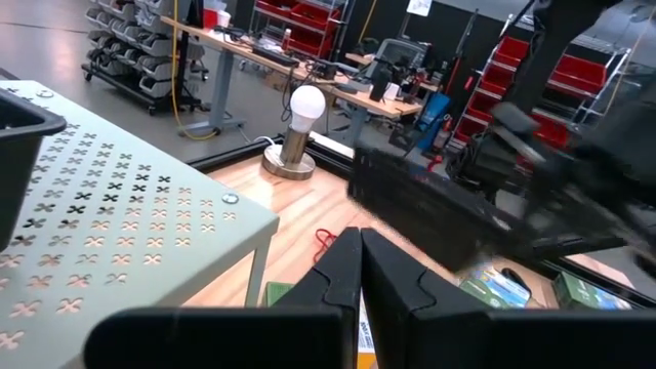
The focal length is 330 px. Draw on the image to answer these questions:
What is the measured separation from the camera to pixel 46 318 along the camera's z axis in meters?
0.105

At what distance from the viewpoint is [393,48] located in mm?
2518

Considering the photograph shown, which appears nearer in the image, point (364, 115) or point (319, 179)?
point (319, 179)

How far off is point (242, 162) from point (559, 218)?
47.3cm

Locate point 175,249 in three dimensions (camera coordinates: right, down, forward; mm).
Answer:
(-69, 28, 148)

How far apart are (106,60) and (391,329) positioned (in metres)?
3.462

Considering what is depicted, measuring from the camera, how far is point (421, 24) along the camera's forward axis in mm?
3962

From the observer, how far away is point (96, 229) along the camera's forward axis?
5.73 inches

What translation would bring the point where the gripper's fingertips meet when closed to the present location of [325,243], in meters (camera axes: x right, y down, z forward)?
(-0.017, 0.056, 0.339)

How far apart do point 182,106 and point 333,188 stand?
2.684m

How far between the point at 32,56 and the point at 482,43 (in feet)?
14.260

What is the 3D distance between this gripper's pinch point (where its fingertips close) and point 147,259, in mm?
92

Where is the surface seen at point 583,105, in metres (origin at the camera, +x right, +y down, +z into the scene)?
(2.528, -0.828, 3.285)

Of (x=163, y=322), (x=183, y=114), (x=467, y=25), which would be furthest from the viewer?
(x=467, y=25)

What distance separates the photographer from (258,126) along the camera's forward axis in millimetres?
3092

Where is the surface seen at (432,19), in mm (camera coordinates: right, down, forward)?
(1196, -1984, 3899)

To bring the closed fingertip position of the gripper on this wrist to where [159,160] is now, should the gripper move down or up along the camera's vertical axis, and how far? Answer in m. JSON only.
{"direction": "up", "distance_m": 0.036}

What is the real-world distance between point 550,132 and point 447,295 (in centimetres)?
404.5

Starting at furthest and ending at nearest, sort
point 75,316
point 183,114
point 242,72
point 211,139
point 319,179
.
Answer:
point 242,72 → point 183,114 → point 211,139 → point 319,179 → point 75,316

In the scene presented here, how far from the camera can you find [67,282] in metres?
0.117

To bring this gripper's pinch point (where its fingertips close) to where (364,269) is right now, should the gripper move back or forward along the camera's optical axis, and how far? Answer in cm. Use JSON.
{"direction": "back", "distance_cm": 2.3}

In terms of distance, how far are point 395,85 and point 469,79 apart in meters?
2.023

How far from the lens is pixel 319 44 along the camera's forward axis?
4.188 meters

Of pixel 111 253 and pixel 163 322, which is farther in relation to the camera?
pixel 111 253

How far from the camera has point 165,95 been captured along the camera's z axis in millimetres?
2679

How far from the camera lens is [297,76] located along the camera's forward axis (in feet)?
6.344

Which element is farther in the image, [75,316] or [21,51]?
[21,51]
